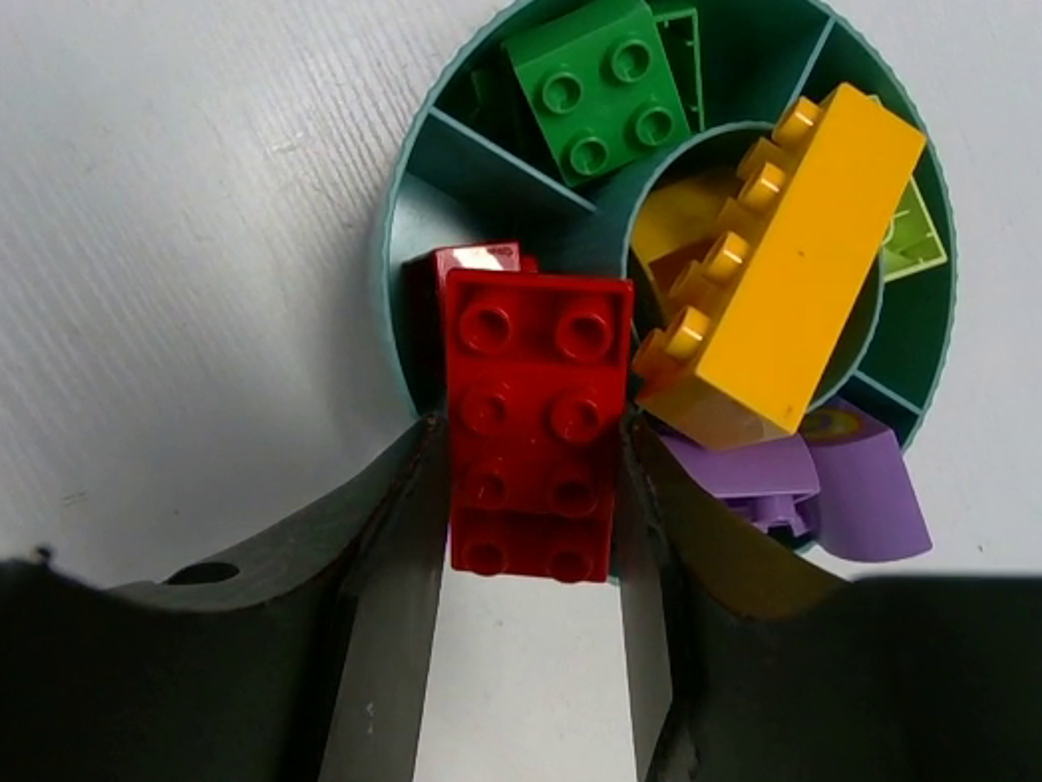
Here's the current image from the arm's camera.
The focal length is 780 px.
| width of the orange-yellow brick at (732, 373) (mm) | 26 |
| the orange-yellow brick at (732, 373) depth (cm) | 12.2 |
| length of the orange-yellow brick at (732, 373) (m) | 0.068 |
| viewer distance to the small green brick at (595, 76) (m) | 0.166 |
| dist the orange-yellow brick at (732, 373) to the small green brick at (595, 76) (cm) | 7.9 |
